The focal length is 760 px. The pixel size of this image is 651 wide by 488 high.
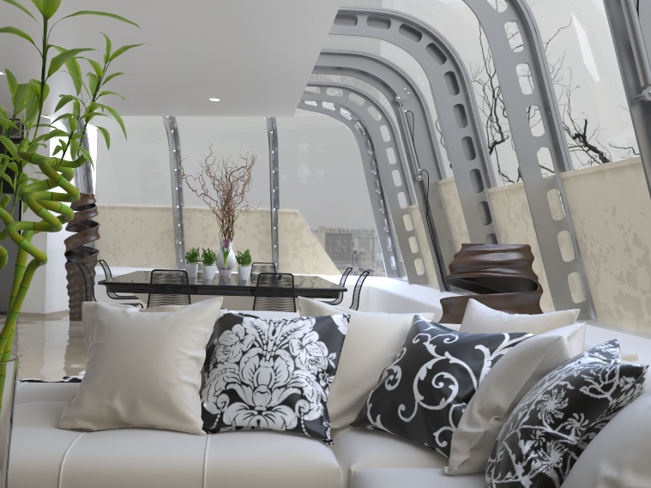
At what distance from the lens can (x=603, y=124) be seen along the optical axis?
4635 mm

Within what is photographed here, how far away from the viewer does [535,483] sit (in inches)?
73.9

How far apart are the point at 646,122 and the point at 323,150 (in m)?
7.99

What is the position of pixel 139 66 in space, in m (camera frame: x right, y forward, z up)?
(-1.85, 7.52, 1.76)

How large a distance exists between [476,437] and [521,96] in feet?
11.3

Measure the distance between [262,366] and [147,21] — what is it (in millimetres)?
3987

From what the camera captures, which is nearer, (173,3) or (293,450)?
(293,450)

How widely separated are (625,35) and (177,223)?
29.8ft

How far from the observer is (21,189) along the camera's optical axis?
1.51 m

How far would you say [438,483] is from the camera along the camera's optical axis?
226 cm

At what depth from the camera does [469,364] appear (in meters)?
2.70

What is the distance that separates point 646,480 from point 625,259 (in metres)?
3.40

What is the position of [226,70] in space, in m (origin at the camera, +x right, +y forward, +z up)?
(-1.00, 7.60, 1.73)

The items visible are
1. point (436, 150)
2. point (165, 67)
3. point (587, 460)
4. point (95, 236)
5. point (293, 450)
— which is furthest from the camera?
point (95, 236)

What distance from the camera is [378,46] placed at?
7751mm

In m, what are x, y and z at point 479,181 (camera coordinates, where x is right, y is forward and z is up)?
(1.38, 6.88, 0.56)

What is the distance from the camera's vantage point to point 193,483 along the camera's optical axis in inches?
96.4

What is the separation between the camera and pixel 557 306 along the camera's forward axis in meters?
5.28

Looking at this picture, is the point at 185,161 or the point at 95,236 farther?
the point at 185,161

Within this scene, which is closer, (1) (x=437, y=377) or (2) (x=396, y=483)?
(2) (x=396, y=483)

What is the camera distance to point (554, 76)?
201 inches

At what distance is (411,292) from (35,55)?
4812 millimetres

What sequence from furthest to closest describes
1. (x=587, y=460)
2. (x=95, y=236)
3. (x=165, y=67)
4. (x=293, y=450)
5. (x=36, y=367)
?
(x=95, y=236) → (x=165, y=67) → (x=36, y=367) → (x=293, y=450) → (x=587, y=460)
